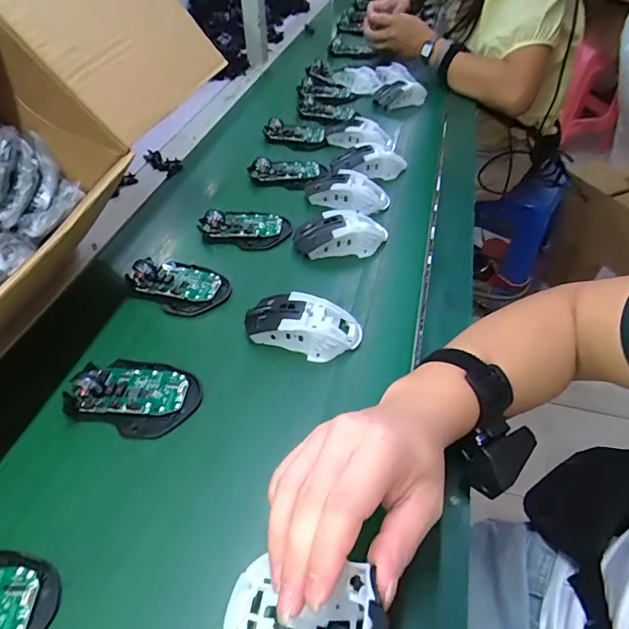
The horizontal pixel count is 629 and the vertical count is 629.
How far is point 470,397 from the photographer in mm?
314

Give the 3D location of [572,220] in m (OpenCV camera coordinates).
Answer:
(0.727, -0.265, 1.228)

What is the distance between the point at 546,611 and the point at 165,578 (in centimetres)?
32.6

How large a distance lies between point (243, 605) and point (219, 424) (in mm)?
147

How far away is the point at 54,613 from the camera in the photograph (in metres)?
0.29

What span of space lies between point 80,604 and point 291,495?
17.9cm

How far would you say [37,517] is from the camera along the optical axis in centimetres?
32.8

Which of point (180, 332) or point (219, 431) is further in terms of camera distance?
point (180, 332)

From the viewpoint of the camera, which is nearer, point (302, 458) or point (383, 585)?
point (383, 585)

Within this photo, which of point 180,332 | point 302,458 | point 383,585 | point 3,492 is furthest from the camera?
point 180,332

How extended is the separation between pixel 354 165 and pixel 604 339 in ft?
1.32

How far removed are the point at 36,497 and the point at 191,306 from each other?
0.716ft

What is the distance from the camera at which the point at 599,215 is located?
120.2 centimetres

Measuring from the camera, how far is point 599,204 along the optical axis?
1177mm

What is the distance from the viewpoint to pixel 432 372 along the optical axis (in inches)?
13.40

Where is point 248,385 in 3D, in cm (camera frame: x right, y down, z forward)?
(-6.2, 6.7, 40.8)

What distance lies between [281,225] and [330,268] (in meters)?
0.09

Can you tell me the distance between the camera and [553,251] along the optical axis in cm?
132.1

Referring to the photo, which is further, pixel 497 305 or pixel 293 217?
pixel 497 305

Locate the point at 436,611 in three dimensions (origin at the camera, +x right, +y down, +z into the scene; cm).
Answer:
(8.2, 20.1, 29.4)

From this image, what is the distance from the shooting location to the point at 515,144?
1.01 meters

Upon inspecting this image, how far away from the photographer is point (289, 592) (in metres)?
0.22

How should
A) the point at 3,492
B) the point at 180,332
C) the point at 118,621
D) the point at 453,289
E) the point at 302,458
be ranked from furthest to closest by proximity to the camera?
the point at 453,289
the point at 180,332
the point at 3,492
the point at 118,621
the point at 302,458
